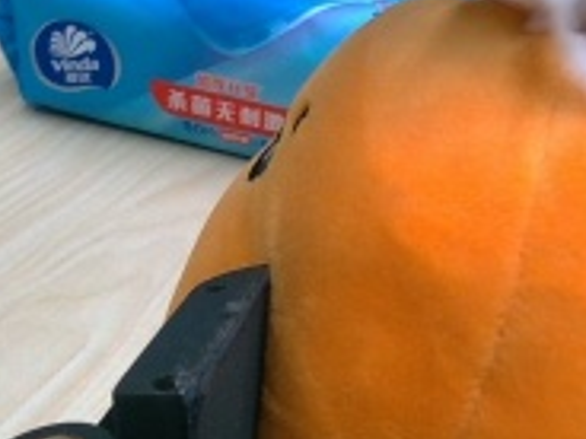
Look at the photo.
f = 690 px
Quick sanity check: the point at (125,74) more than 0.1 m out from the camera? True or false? true
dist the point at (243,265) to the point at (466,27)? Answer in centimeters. ~4.4 cm
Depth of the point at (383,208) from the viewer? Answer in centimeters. ~7.8 cm
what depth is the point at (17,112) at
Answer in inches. ~12.4 in
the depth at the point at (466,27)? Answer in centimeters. ~8.9 cm
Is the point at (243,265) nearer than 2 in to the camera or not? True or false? false
